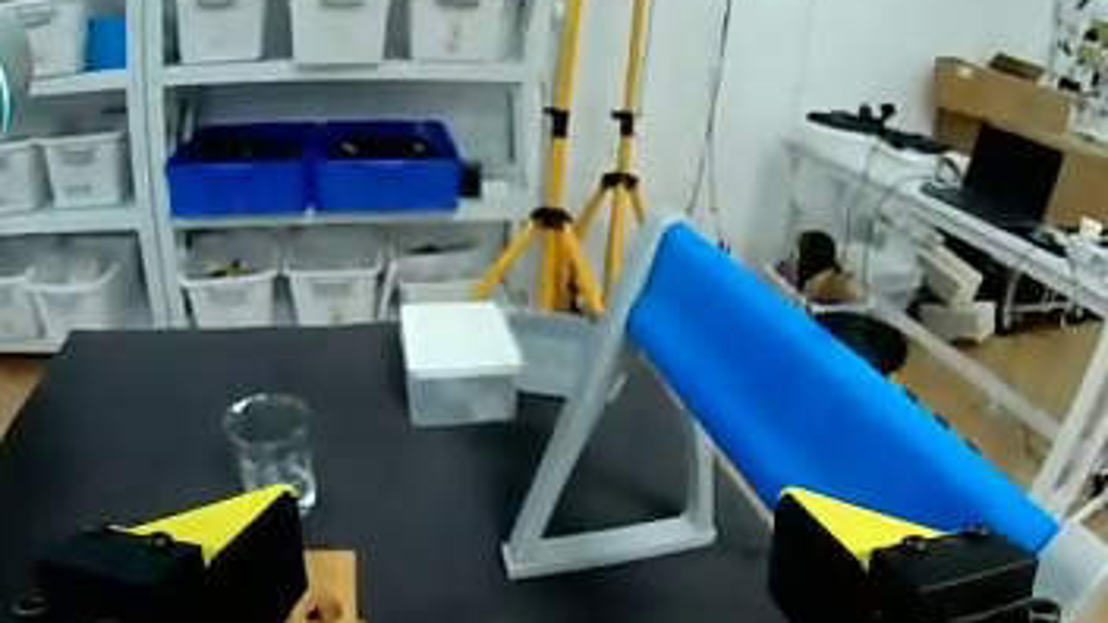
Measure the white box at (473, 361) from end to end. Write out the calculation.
Physical size ≈ 10.4 cm
Edges: (406, 368), (519, 357)
Size in pixels = √((519 - 406)² + (368 - 357)²) = 114 px
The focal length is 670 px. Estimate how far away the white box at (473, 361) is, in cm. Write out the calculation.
Depth = focal length · physical size / size in pixels = 670 · 10.4 / 114 = 61.1 cm
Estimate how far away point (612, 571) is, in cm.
45.1
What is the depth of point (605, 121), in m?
2.458
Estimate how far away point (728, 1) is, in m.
2.427
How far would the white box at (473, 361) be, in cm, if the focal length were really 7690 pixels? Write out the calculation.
Depth = focal length · physical size / size in pixels = 7690 · 10.4 / 114 = 701.5 cm
